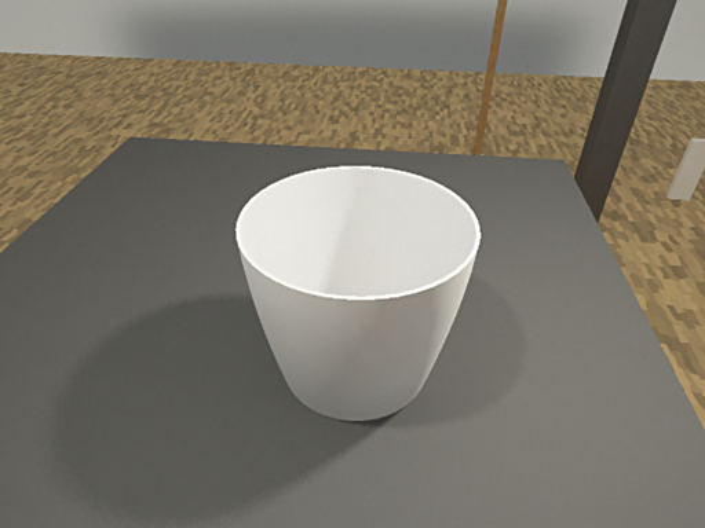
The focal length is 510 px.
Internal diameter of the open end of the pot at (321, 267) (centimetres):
23.4 cm
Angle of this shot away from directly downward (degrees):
53 degrees
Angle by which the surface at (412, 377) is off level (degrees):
79 degrees
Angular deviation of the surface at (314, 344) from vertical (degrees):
8 degrees
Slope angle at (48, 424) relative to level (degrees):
0 degrees
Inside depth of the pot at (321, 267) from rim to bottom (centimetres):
19.8 cm
